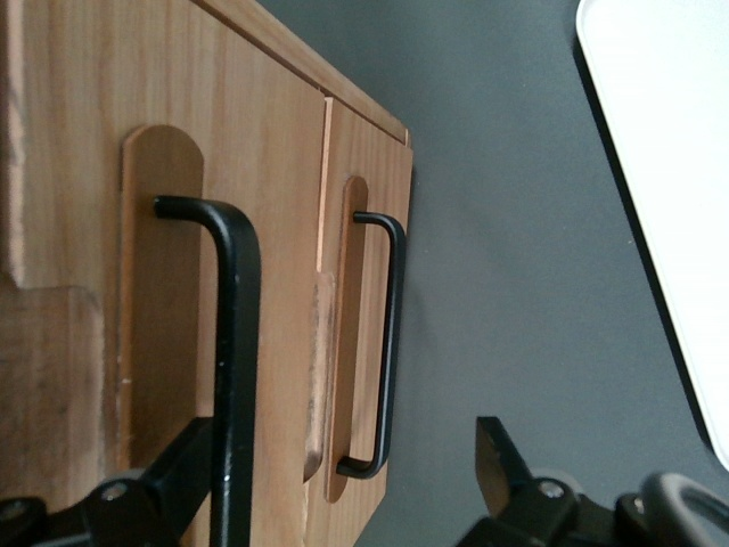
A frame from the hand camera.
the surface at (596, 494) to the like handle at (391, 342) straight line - 234 millimeters
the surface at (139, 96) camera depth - 128 millimeters
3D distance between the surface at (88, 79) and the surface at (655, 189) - 352 millimeters
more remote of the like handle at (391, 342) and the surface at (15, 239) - The like handle at (391, 342)
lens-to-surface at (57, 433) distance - 119 millimeters
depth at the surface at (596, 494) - 354 millimeters
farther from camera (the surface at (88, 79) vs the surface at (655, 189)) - The surface at (655, 189)
